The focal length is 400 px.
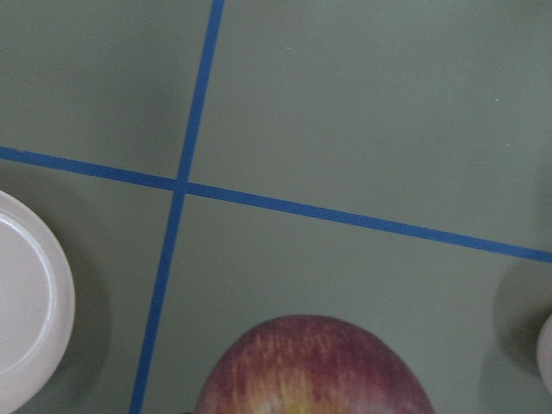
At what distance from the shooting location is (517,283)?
38.4 centimetres

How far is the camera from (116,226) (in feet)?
1.127

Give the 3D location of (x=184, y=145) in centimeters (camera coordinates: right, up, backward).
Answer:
(-8.0, 5.5, -34.7)

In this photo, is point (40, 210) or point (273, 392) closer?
point (273, 392)

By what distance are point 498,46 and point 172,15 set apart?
0.976 ft

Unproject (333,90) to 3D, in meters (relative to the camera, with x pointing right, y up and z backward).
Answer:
(0.051, 0.105, -0.358)

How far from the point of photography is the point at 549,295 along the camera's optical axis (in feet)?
1.273

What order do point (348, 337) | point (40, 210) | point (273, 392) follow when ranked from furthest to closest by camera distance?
point (40, 210) → point (348, 337) → point (273, 392)

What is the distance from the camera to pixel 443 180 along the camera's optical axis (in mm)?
372

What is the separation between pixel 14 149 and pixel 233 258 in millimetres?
204

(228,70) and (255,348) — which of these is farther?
(228,70)

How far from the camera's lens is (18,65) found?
330mm

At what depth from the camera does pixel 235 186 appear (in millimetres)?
354

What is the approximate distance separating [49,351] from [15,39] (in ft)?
0.847

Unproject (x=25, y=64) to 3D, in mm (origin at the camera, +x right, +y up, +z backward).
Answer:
(-208, 120, -330)

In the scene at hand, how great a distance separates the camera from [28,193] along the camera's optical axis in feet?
1.098

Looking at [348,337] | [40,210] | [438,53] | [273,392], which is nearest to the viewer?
[273,392]

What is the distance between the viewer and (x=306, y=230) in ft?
1.186

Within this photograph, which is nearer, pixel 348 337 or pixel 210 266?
pixel 348 337

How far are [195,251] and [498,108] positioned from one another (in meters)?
0.310

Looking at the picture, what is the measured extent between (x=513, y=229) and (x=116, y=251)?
366 millimetres

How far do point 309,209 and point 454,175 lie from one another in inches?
5.51

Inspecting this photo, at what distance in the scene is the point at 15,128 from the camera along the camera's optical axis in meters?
0.332
